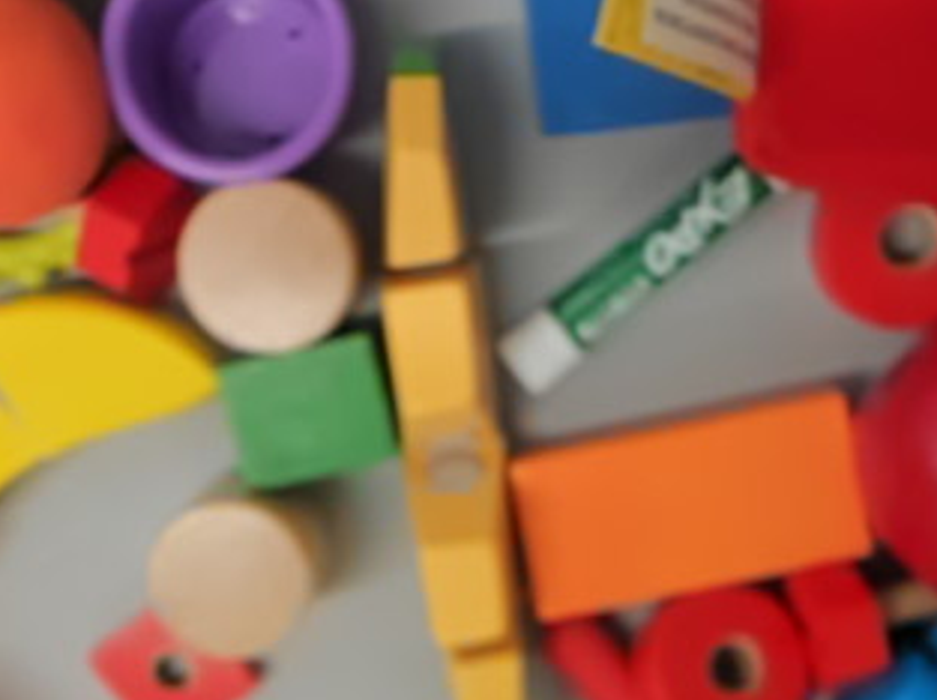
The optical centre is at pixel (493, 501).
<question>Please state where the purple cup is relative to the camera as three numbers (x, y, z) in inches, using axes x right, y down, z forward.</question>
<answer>(-2.7, -4.8, 15.2)</answer>
